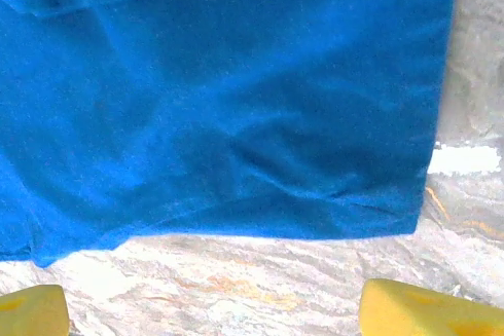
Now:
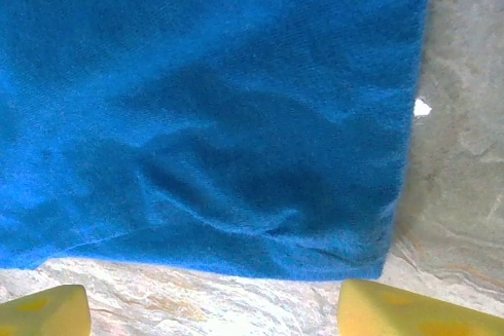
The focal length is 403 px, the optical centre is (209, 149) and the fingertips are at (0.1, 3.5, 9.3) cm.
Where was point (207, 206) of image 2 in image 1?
[287, 176]
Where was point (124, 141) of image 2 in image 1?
[224, 129]
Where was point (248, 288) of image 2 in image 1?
[302, 259]
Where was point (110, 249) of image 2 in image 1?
[196, 221]
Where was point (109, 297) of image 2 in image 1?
[169, 283]
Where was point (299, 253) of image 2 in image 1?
[355, 211]
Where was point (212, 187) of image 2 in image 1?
[293, 161]
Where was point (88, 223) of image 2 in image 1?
[181, 198]
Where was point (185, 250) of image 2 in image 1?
[263, 216]
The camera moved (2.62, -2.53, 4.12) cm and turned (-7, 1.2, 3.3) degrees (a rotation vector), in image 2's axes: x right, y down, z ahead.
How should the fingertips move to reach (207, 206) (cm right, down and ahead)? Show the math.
Same point in image 1: (287, 176)
Lens distortion: small
Corrected for the turn = (287, 176) rotated by (7, -1.2, -3.3) degrees = (278, 122)
Parallax in y = 122 − 206 = -84 px
Pixels from centre = 122 − 149 = -27 px
Depth = (focal length × move down − pixels from centre × move ahead) / parallax = (403 × (-2.53) − (-27) × 4.12) / (-84) = (-1019.59 − (-111.24)) / (-84) = -908.35 / (-84) = 10.8 cm
Right of the camera = (x − centre x) × depth / focal length = (207 − 209) × 10.8 / 403 = -0.1 cm
Down from the camera = (y − centre y) × depth / focal length = (206 − 149) × 10.8 / 403 = 1.5 cm
Offset = (right, down, depth) − fingertips = (-0.1, 1.5, 10.8) − (0.1, 3.5, 9.3) = (-0.2, -2.0, 1.5) cm
Between the fingers? no
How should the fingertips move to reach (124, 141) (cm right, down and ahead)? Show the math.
Same point in image 1: (224, 129)
Lens distortion: small
Corrected for the turn = (224, 129) rotated by (7, -1.2, -3.3) degrees = (213, 79)
Parallax in x = 213 − 124 = 89 px
Pixels from centre = 213 − 209 = 4 px
Depth = (focal length × move right − pixels from centre × move ahead) / parallax = (403 × 2.62 − 4 × 4.12) / 89 = (1055.86 − 16.48) / 89 = 1039.38 / 89 = 11.7 cm
Right of the camera = (x − centre x) × depth / focal length = (124 − 209) × 11.7 / 403 = -2.5 cm
Down from the camera = (y − centre y) × depth / focal length = (141 − 149) × 11.7 / 403 = -0.2 cm
Offset = (right, down, depth) − fingertips = (-2.5, -0.2, 11.7) − (0.1, 3.5, 9.3) = (-2.6, -3.7, 2.4) cm
Between the fingers? no
